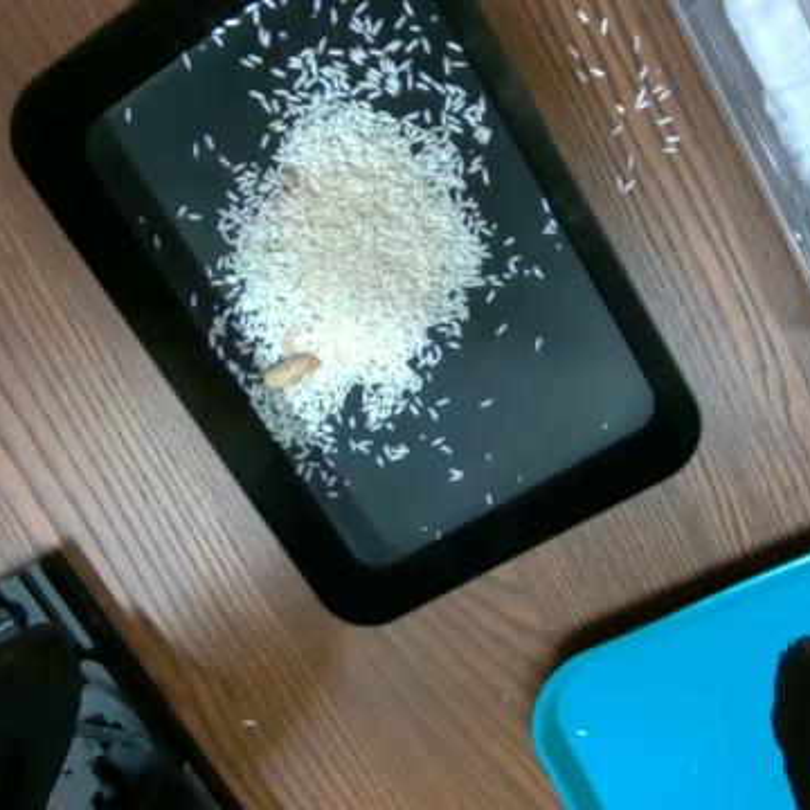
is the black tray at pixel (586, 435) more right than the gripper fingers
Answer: Yep
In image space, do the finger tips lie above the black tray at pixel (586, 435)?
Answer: Nope
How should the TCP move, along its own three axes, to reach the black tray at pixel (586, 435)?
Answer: Right by 7.3 cm; down by 9.2 cm; forward by 23.5 cm
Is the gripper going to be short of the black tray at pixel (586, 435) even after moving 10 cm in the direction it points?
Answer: Yep
